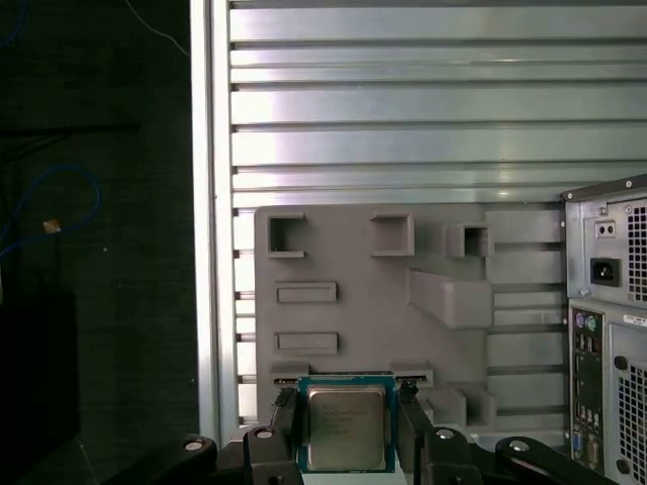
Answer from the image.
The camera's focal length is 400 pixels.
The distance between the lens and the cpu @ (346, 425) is 6.0 inches.
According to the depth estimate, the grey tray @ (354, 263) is 14.8 inches from the camera.
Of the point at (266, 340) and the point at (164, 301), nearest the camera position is the point at (266, 340).
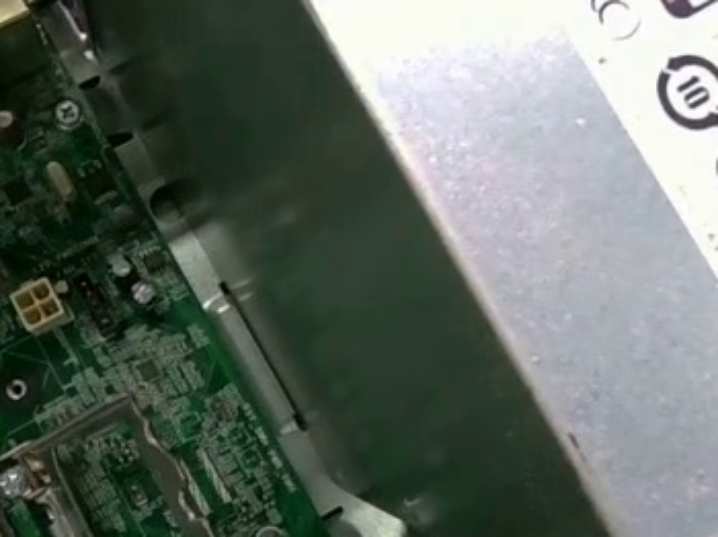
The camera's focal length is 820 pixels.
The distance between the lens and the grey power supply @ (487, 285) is 2.7 inches.
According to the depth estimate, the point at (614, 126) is 2.9 inches from the camera.
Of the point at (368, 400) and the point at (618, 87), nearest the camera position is the point at (618, 87).
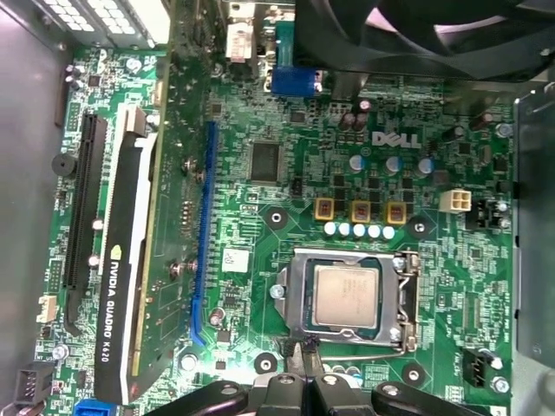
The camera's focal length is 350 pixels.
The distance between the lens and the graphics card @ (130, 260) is 4.3 inches.
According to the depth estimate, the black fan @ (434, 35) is 4.8 inches from the camera.
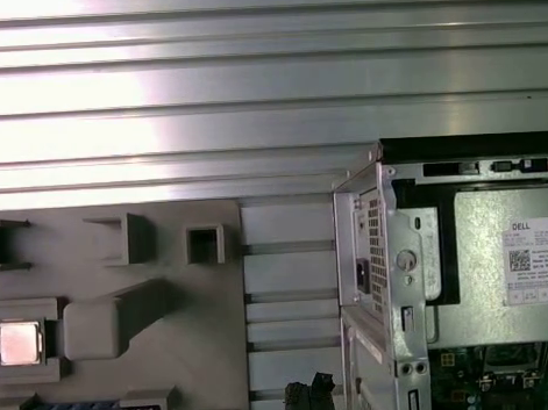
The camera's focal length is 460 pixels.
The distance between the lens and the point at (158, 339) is 14.5 inches.
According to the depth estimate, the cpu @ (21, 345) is 13.9 inches from the camera.
